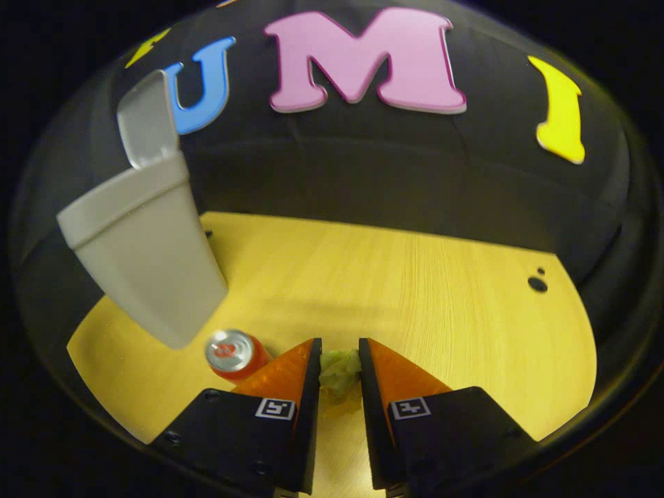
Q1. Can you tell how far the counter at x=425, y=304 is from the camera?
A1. ~12.9 inches

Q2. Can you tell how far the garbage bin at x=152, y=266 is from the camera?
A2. ~8.6 inches

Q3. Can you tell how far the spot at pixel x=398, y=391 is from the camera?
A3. ~2.9 inches

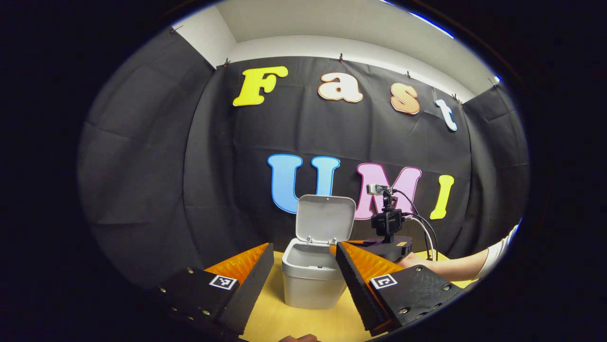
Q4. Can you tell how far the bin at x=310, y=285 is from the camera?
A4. ~12.5 inches

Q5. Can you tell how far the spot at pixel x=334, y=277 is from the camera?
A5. ~12.1 inches

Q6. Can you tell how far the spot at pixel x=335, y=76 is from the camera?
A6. ~26.8 inches

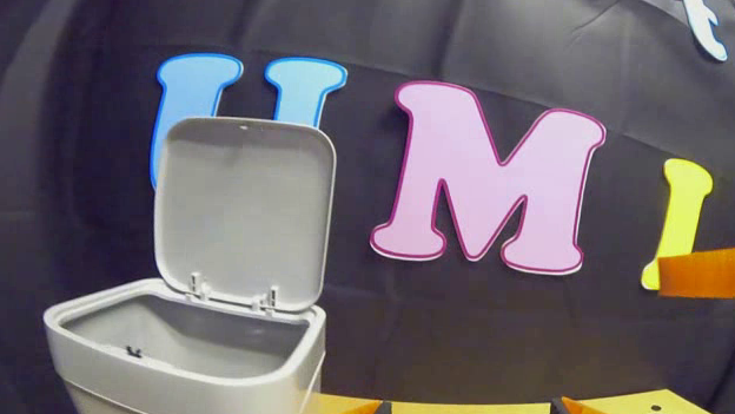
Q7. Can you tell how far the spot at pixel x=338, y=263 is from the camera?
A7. ~23.7 inches

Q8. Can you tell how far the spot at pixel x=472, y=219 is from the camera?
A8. ~22.5 inches

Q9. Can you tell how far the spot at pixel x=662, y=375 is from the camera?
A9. ~22.0 inches

